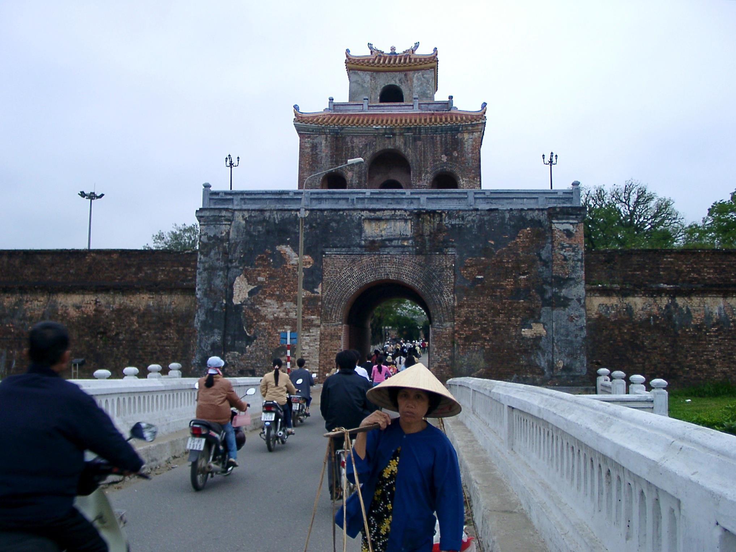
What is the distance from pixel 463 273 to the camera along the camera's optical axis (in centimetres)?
2144

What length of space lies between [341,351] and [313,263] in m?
15.2

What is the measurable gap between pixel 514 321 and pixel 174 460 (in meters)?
14.0

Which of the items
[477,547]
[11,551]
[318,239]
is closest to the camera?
[11,551]

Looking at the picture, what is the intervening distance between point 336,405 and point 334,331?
1491cm

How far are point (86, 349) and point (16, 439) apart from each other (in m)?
21.9

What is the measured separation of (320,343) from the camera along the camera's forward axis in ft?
70.2

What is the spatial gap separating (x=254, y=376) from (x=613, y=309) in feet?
38.3

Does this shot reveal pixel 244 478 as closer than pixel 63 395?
No

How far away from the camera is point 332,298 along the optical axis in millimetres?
21594

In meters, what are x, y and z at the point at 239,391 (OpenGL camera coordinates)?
(-2.73, -2.45, -14.32)

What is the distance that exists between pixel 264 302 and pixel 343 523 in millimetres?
18682

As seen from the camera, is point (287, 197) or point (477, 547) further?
point (287, 197)

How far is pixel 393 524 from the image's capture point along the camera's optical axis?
2992 mm

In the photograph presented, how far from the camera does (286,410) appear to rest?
33.7 feet

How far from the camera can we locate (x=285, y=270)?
21750 mm

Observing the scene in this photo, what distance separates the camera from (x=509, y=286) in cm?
2128

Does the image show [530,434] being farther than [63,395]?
Yes

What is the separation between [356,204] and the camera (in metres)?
21.8

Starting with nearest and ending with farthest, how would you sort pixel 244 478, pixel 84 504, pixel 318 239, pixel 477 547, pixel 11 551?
pixel 11 551, pixel 84 504, pixel 477 547, pixel 244 478, pixel 318 239

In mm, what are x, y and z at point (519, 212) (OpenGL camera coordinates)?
(4850, 2043, -21562)

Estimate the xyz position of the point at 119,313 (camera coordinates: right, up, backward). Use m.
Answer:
(-8.48, -1.28, -23.03)

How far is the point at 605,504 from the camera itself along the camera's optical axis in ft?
10.1
